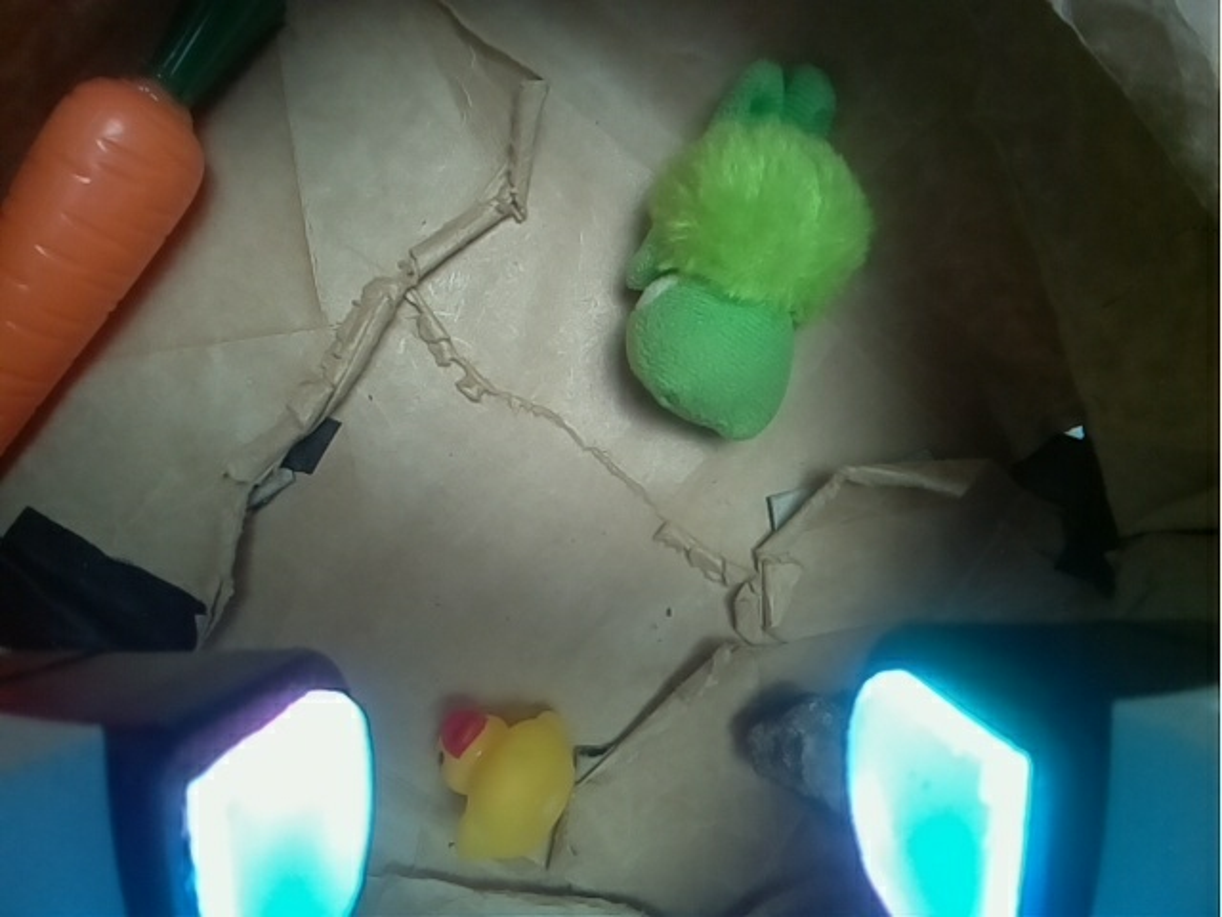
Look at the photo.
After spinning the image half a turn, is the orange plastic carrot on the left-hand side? No
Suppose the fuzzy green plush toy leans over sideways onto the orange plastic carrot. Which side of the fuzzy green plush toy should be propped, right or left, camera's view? Left
